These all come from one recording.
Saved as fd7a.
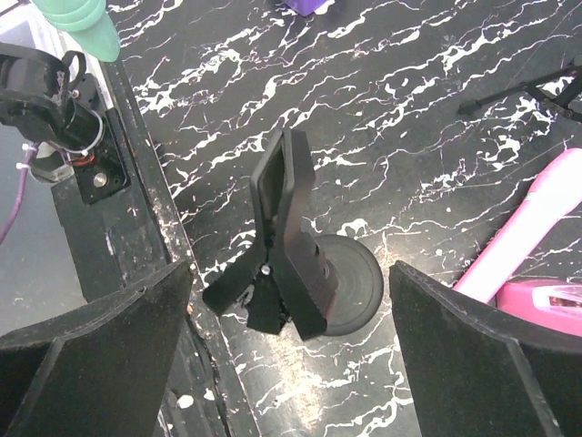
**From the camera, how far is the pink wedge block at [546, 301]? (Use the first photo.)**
The camera is 28.9 centimetres from the pink wedge block at [546, 301].

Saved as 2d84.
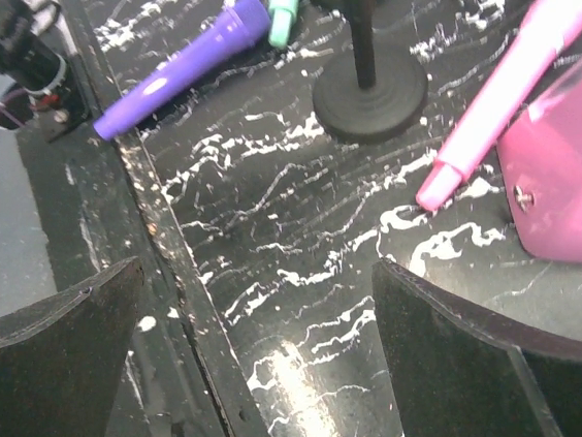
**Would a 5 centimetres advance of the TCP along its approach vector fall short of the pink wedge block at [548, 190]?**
yep

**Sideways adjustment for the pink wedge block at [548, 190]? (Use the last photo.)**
Just about 19.4 centimetres to the right.

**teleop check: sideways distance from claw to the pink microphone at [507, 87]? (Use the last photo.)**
Just about 20.3 centimetres to the right.

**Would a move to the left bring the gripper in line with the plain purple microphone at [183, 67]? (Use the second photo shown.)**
yep

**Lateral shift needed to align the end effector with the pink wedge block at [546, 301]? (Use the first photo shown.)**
Something like 21.0 centimetres to the right.

